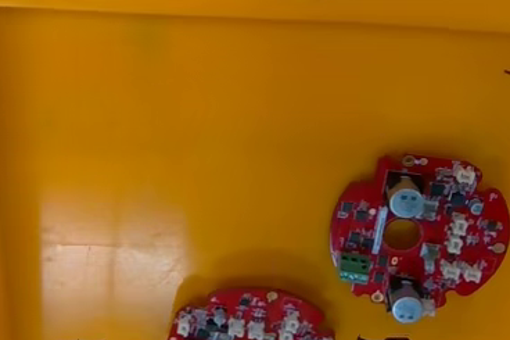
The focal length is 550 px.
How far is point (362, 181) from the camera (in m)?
0.282
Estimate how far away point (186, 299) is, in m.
0.306
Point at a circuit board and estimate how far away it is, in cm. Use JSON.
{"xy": [435, 226], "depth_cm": 28.0}
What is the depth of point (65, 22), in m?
0.247
